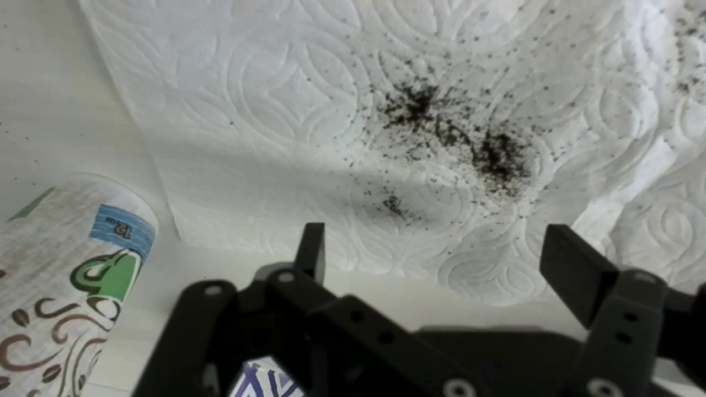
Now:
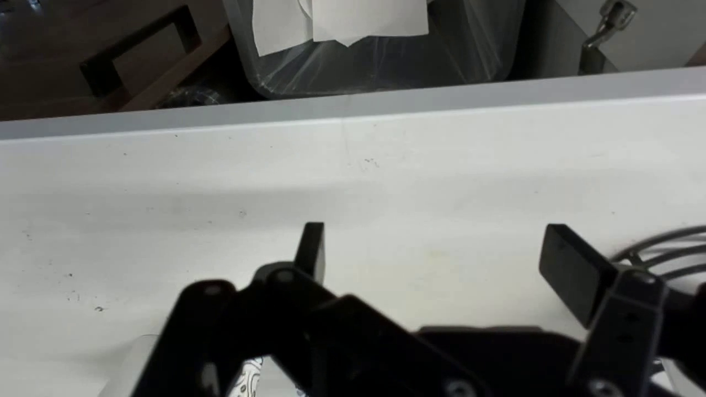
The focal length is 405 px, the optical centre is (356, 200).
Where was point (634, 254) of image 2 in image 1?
out of view
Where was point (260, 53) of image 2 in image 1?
out of view
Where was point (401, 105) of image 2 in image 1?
out of view
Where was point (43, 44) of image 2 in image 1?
out of view
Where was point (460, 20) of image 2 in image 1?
out of view
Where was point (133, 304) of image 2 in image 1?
out of view
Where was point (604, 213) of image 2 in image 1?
out of view
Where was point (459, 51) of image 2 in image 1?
out of view
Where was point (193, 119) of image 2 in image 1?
out of view
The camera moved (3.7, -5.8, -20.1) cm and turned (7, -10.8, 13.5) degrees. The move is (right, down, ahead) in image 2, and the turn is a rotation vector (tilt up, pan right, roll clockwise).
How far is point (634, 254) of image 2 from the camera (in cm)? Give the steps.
Match in image 1: out of view, so can't triangulate
Depth by eye ≈ 32.9 cm
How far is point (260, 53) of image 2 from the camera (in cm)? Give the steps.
Match in image 1: out of view, so can't triangulate
Depth by eye ≈ 59.5 cm
